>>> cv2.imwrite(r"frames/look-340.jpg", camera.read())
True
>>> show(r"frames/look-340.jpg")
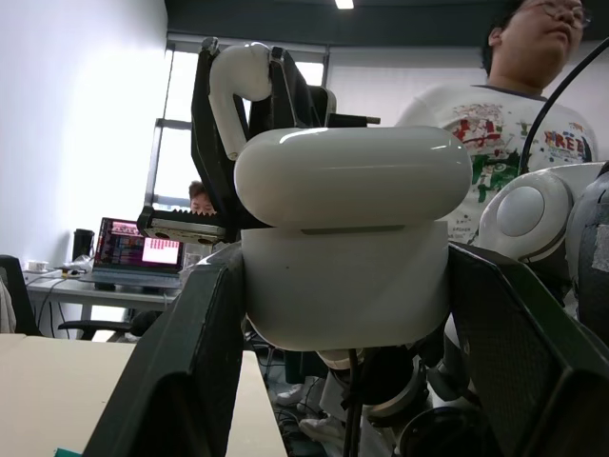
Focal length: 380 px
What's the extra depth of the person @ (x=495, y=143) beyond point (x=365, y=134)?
70 centimetres

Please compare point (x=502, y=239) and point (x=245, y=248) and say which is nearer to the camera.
point (x=245, y=248)

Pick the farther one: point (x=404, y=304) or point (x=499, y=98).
point (x=499, y=98)

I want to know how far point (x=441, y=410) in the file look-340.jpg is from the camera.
30 centimetres

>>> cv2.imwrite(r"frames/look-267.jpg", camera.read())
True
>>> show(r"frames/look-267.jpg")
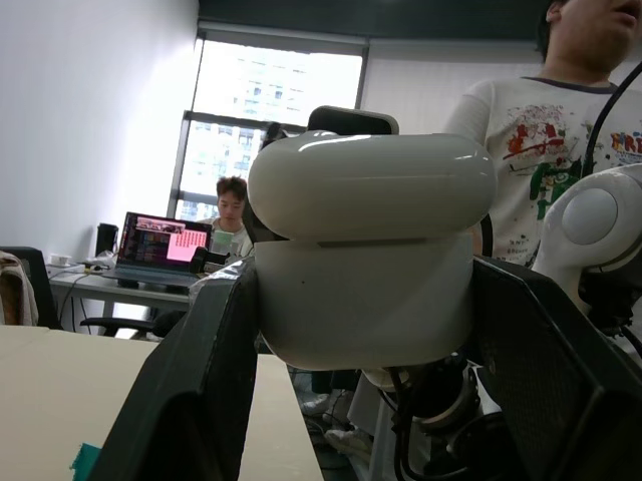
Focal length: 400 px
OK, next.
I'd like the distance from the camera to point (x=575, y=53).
81 centimetres

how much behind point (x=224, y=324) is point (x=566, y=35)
75 centimetres

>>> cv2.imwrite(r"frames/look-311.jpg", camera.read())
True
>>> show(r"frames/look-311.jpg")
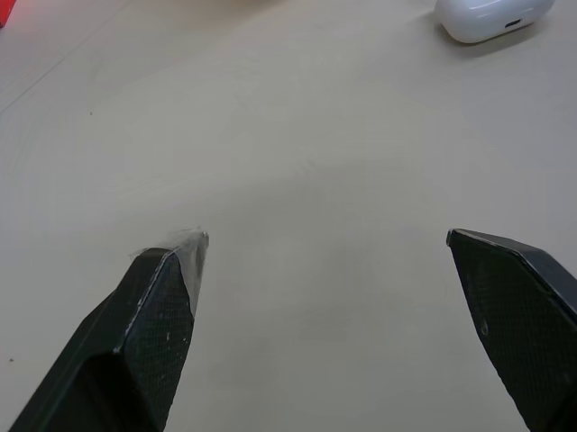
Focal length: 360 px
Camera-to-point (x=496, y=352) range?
8 centimetres

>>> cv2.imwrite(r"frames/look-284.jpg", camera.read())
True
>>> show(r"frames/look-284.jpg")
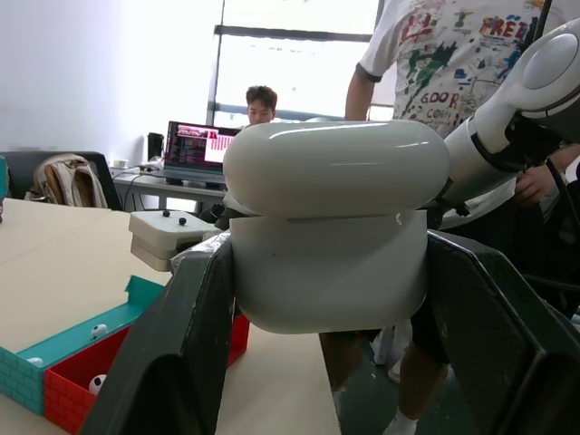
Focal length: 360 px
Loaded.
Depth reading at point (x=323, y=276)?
9 centimetres

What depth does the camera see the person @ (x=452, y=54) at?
80 centimetres

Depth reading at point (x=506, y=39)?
75 centimetres

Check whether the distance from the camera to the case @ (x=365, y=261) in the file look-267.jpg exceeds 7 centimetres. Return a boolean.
true

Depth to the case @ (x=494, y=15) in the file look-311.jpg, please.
17 centimetres

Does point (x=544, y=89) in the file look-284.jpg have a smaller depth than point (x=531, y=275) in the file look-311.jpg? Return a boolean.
false

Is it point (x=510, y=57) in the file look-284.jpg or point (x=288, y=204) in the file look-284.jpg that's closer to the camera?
point (x=288, y=204) in the file look-284.jpg

